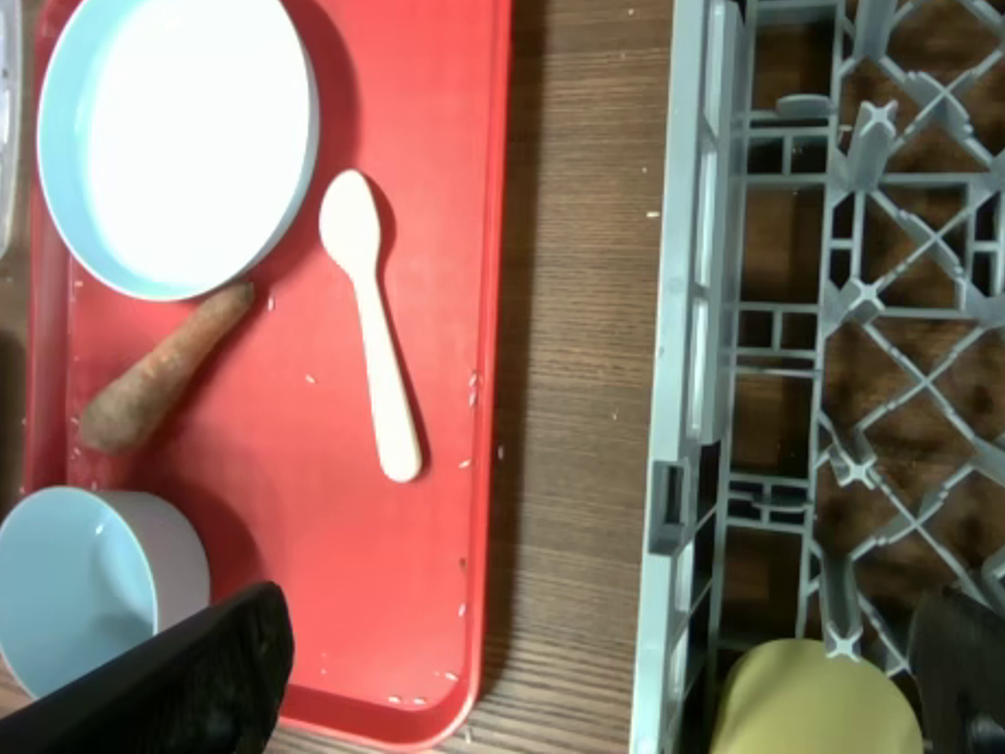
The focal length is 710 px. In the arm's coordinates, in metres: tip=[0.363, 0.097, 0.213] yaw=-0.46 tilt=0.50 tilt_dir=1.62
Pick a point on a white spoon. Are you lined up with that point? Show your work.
White spoon: at (348, 208)
Where the gripper would land: (732, 446)
Offset right in the picture ≈ -0.193 m
Offset up in the picture ≈ 0.112 m
Picture right, in the arm's axes = (cos(yaw), sin(yaw)) = (cos(-0.46), sin(-0.46)) = (0.896, -0.444)
Picture up, in the arm's axes = (-sin(yaw), cos(yaw)) = (0.444, 0.896)
Move = offset right × picture right + offset up × picture up = -0.193 × (0.896, -0.444) + 0.112 × (0.444, 0.896) = (-0.123, 0.186) m
Goal = tip + move = (0.363, 0.097) + (-0.123, 0.186) = (0.240, 0.283) m
Distance to move = √((-0.123)² + 0.186²) = 0.223 m
Lined up (within 0.02 m)? 0.223 ≥ 0.02, so no
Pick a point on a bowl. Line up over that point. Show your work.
Bowl: at (99, 567)
Where the gripper would land: (732, 446)
Offset right in the picture ≈ -0.368 m
Offset up in the picture ≈ -0.088 m
Picture right, in the arm's axes = (cos(yaw), sin(yaw)) = (cos(-0.46), sin(-0.46)) = (0.896, -0.444)
Picture up, in the arm's axes = (-sin(yaw), cos(yaw)) = (0.444, 0.896)
Move = offset right × picture right + offset up × picture up = -0.368 × (0.896, -0.444) + (-0.088) × (0.444, 0.896) = (-0.369, 0.085) m
Goal = tip + move = (0.363, 0.097) + (-0.369, 0.085) = (-0.006, 0.182) m
Distance to move = √((-0.369)² + 0.085²) = 0.379 m
Lined up before moving (within 0.02 m)? 0.379 ≥ 0.02, so no
